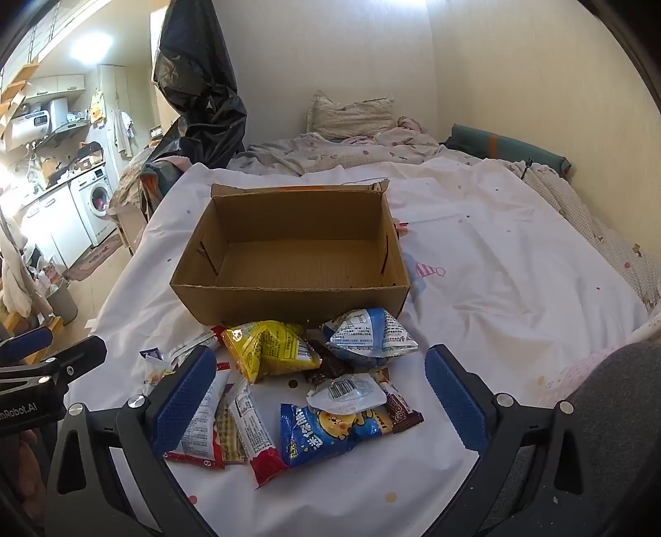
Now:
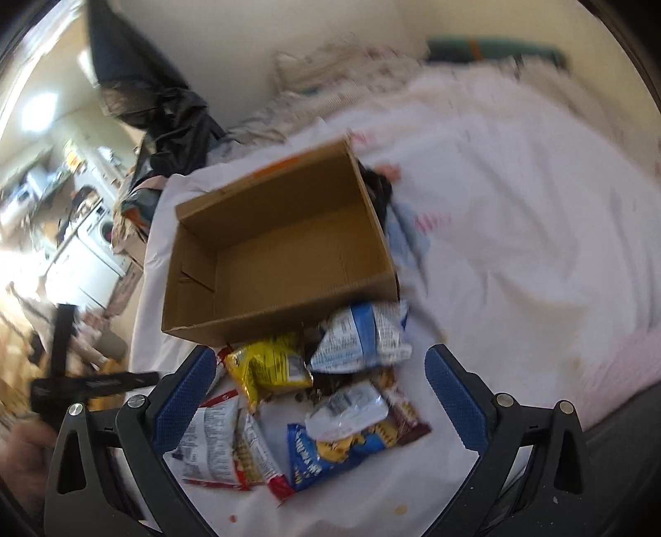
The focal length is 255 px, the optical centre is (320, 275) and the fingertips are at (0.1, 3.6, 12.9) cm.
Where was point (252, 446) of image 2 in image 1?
[244, 416]
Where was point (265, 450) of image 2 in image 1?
[260, 421]
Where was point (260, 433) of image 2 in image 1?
[255, 404]
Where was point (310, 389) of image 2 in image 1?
[312, 372]
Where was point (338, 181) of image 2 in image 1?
[363, 214]
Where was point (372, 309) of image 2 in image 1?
[385, 313]
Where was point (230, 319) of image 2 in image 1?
[250, 289]
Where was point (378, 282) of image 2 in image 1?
[393, 292]
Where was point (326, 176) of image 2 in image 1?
[353, 207]
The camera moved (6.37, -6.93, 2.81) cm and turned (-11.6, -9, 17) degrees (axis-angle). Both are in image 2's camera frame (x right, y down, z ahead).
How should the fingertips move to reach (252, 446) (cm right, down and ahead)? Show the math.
Match in image 1: (244, 416)
Lens distortion: too large to triangulate
Depth by eye: about 21.1 cm
Right of the camera: about -6.9 cm
Down from the camera: about 17.5 cm
From the fingertips = (right, down, depth) - fingertips = (-6.9, 17.5, 21.1) - (0.1, 3.6, 12.9) = (-7.0, 13.9, 8.2) cm
Would closing now pinch that exact spot? no
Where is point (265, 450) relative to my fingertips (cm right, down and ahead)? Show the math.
Match in image 1: (260, 421)
Lens distortion: too large to triangulate
Depth by eye: about 20.4 cm
Right of the camera: about -5.4 cm
Down from the camera: about 17.3 cm
From the fingertips = (right, down, depth) - fingertips = (-5.4, 17.3, 20.4) - (0.1, 3.6, 12.9) = (-5.5, 13.7, 7.5) cm
Would closing now pinch that exact spot? no
